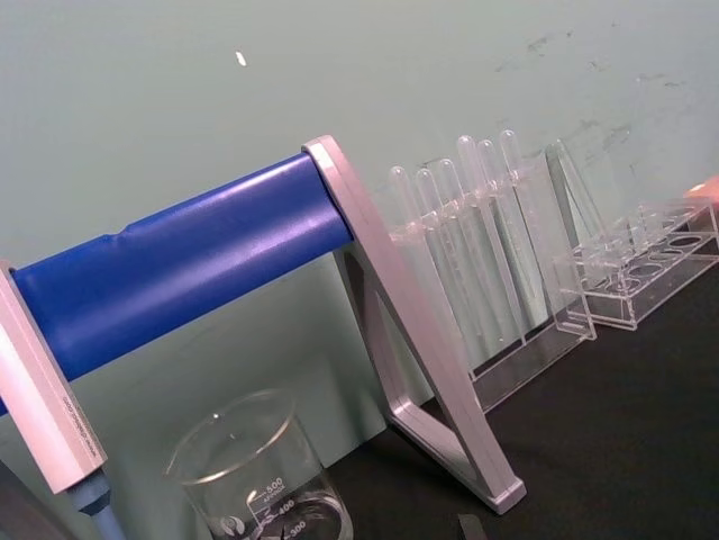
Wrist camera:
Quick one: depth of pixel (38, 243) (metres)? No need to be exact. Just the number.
0.38

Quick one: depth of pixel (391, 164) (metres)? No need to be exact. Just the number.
0.49

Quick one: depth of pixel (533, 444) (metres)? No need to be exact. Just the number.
0.38

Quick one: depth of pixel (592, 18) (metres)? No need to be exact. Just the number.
0.57

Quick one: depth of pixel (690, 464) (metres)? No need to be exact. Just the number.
0.32

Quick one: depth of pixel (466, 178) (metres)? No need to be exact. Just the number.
0.50

